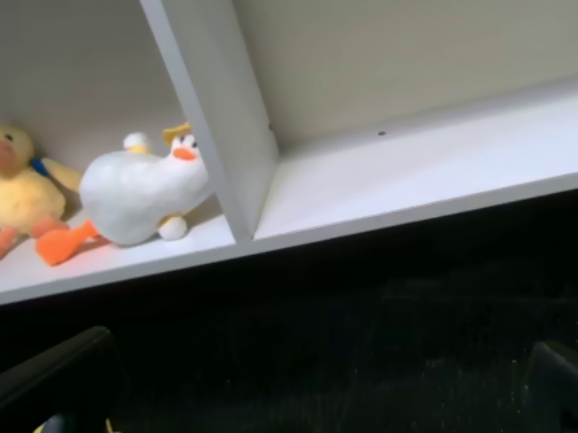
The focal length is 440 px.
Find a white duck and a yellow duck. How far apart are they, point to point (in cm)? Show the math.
White duck: at (142, 195), depth ≈ 33.6 cm
Yellow duck: at (3, 189), depth ≈ 41.1 cm
Offset in the image plane ≈ 16.5 cm
Depth offset = 41.1 - 33.6 = 7.5 cm
Total distance = √(offset in the image plane² + depth offset²) = √(16.5² + 7.5²) = 18.1 cm
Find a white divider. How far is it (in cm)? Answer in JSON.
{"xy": [216, 94], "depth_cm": 31.5}
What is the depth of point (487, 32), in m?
0.434
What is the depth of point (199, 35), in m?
0.303
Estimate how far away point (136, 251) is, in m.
0.348
